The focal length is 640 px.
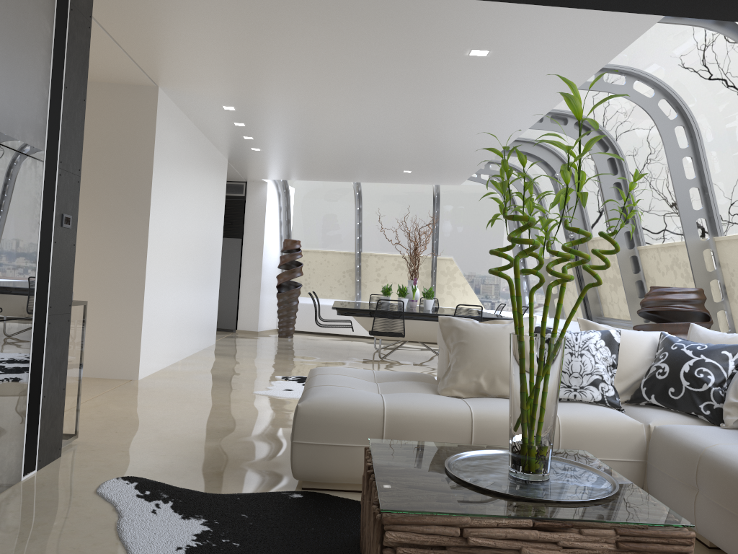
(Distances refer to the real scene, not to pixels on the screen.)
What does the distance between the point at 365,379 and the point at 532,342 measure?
6.81 feet

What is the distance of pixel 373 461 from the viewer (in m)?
2.41

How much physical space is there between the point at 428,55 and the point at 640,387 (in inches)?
115

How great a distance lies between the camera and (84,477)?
330cm

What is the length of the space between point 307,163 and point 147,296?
4.24 metres

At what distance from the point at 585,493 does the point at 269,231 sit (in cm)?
1072

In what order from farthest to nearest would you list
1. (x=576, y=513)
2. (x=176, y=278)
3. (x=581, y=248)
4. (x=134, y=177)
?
(x=581, y=248) > (x=176, y=278) > (x=134, y=177) > (x=576, y=513)

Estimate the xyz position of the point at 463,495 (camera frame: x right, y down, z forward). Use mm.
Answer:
(306, 710, 2080)

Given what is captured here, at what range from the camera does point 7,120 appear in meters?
2.83

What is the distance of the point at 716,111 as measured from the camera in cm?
559

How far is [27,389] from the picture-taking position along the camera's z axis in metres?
3.17

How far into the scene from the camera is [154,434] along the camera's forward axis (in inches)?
167

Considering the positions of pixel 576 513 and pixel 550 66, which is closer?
pixel 576 513

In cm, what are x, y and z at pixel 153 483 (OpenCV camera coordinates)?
(-109, 104, 323)

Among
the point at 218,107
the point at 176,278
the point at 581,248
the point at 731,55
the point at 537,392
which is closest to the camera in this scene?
the point at 537,392

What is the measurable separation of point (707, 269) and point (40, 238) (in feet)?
18.9

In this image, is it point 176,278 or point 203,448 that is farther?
point 176,278

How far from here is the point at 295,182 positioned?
12.8 m

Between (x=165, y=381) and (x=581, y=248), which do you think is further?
(x=581, y=248)

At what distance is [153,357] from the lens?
6728 millimetres

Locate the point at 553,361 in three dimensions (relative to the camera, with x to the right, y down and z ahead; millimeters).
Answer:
(657, 302, 2279)

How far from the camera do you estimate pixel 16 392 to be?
121 inches

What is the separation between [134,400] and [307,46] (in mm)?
3189
